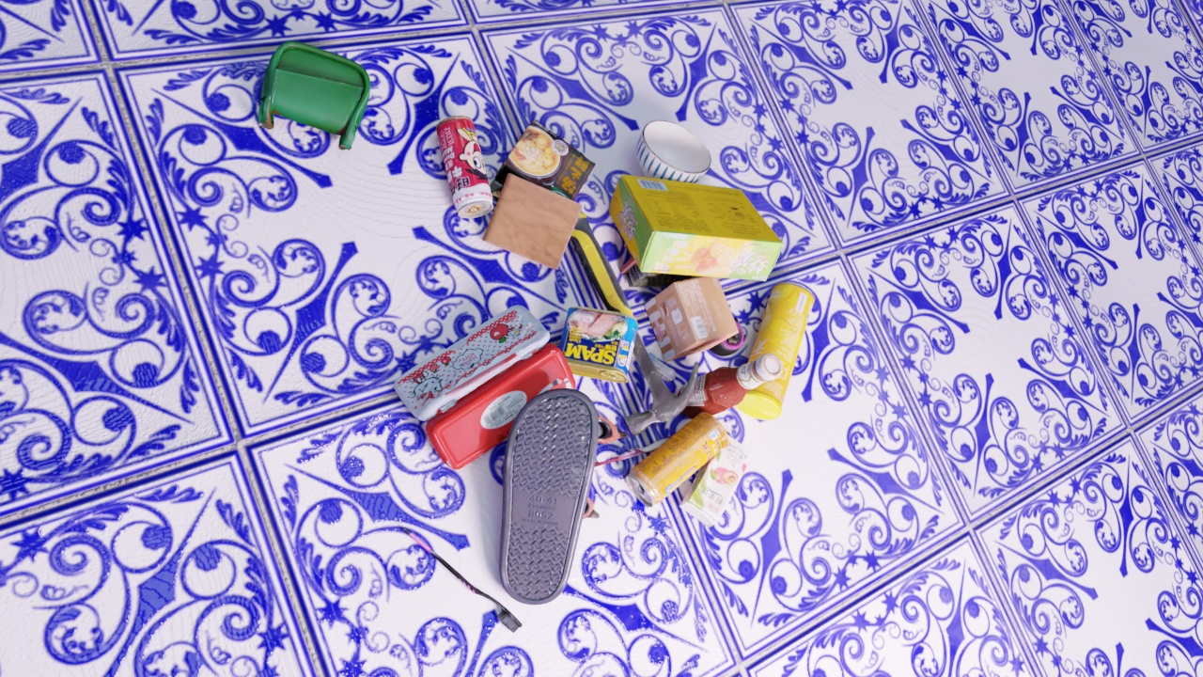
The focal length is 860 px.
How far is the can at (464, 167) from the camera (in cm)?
119.2
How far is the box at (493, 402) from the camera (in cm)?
108.9
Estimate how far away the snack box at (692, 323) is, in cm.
124.7
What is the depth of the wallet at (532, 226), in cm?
120.2
